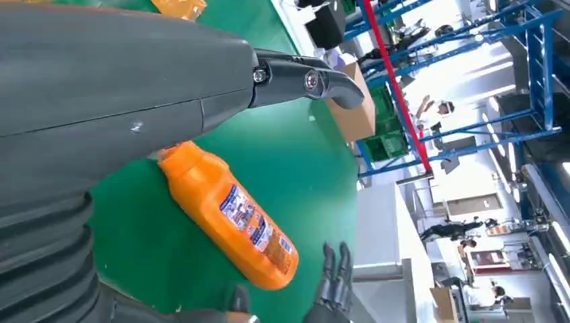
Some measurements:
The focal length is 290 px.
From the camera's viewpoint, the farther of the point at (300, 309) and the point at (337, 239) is the point at (337, 239).
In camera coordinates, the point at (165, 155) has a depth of 35.1 cm.
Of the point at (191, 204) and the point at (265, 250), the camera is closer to the point at (191, 204).
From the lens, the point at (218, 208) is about 36.5 cm away.
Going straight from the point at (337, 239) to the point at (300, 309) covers 26.7 cm.
